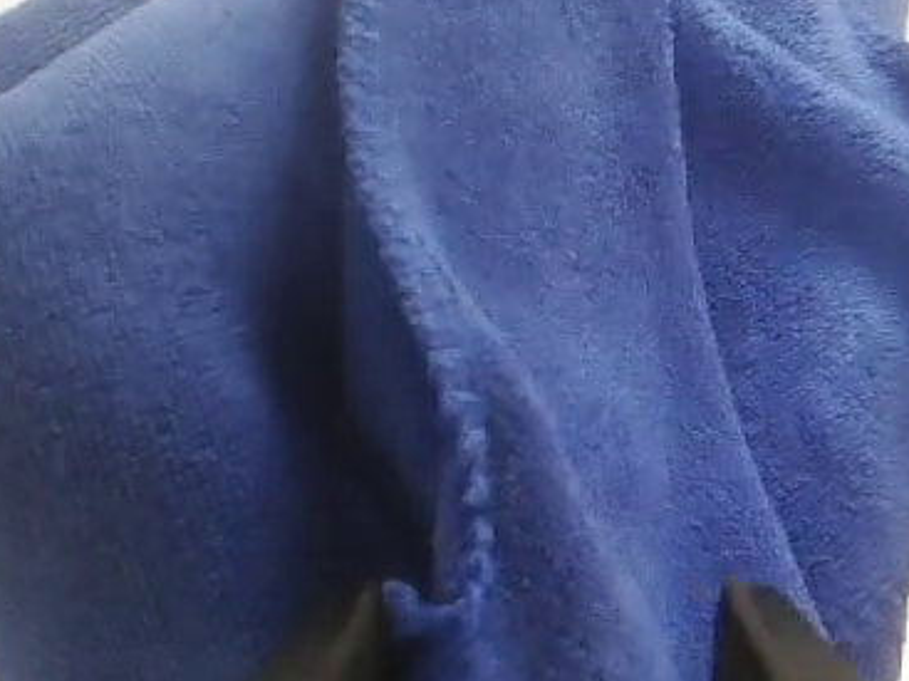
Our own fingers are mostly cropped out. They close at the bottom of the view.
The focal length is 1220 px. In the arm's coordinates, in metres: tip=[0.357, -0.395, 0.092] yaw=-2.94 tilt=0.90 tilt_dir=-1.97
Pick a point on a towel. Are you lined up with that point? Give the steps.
Towel: at (526, 253)
Where the gripper would land if lowered straight down: (505, 679)
Gap right in the image ≈ 0.009 m
Gap up in the image ≈ 0.054 m
Image right, in the arm's axes = (cos(yaw), sin(yaw)) = (cos(-2.94), sin(-2.94)) = (-0.980, -0.200)
Image up, in the arm's axes = (-sin(yaw), cos(yaw)) = (0.200, -0.980)
Move = gap right × image right + gap up × image up = 0.009 × (-0.980, -0.200) + 0.054 × (0.200, -0.980) = (0.002, -0.055) m
Goal = tip + move = (0.357, -0.395) + (0.002, -0.055) = (0.359, -0.450) m
Distance to move = √(0.002² + (-0.055)²) = 0.055 m
Lined up (within 0.02 m)? 0.055 ≥ 0.02, so no
